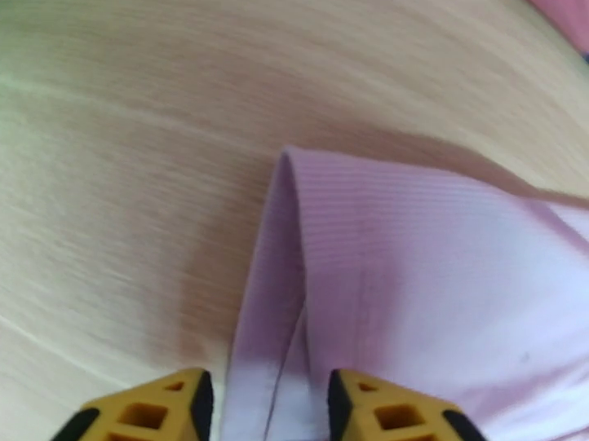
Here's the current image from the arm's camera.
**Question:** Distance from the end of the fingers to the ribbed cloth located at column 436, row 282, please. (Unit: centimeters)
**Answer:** 5.7 centimeters

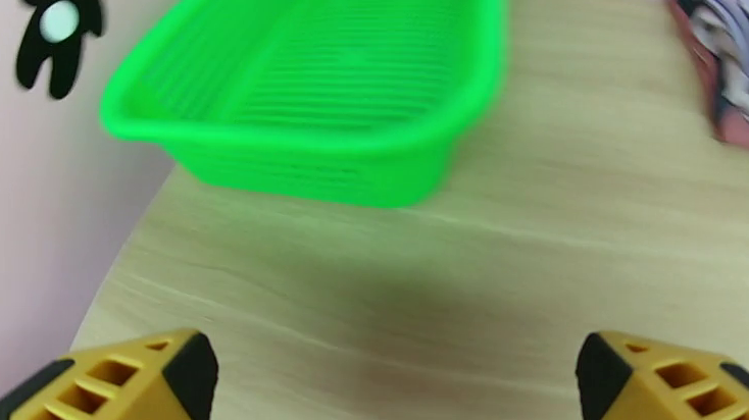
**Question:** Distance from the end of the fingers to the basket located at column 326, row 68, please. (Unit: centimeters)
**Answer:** 30.7 centimeters

